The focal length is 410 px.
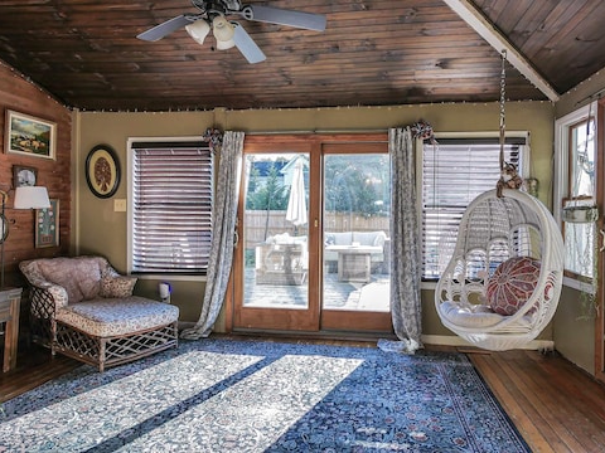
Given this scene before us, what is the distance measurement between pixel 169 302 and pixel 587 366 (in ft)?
13.9

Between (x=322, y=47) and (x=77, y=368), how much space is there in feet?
11.7

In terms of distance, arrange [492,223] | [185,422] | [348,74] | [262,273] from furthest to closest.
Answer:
[262,273]
[348,74]
[492,223]
[185,422]

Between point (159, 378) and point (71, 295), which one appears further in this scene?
point (71, 295)

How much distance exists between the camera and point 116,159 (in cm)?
492

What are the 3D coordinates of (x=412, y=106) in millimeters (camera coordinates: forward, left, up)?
(4237, -1180, 1283)

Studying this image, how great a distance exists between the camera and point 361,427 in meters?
2.56

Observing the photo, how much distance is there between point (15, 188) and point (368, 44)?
3708mm

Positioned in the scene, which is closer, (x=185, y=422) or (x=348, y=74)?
(x=185, y=422)

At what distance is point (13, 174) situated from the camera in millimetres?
4294

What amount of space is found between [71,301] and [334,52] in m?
3.51

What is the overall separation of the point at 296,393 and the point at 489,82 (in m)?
3.33

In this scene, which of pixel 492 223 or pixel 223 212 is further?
pixel 223 212

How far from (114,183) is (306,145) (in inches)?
90.9

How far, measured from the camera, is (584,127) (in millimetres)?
3527

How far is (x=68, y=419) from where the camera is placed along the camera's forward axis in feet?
9.06

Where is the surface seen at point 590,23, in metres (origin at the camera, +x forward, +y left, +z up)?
(2.69, -2.02, 1.43)

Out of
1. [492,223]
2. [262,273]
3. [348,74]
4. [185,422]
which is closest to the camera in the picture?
[185,422]

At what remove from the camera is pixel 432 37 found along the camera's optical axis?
3365mm

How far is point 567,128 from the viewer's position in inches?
148

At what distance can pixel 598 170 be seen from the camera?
314 cm

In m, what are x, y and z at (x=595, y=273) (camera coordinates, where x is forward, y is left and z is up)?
(3.11, -2.38, -0.38)

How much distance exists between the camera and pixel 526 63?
11.4 feet
